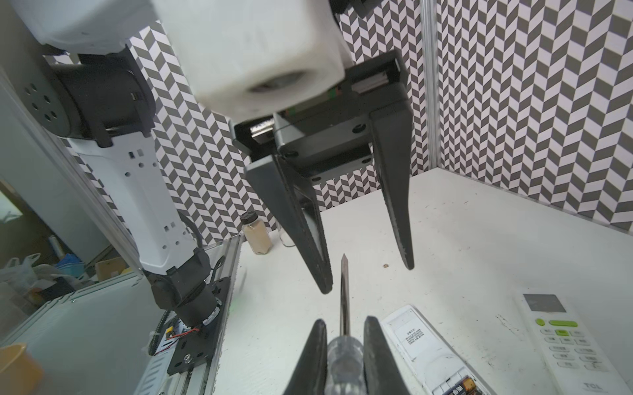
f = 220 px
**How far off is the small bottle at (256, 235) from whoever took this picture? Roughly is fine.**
576 mm.

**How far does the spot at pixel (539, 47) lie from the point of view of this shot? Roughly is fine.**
449 mm.

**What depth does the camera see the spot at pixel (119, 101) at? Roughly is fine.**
256 mm.

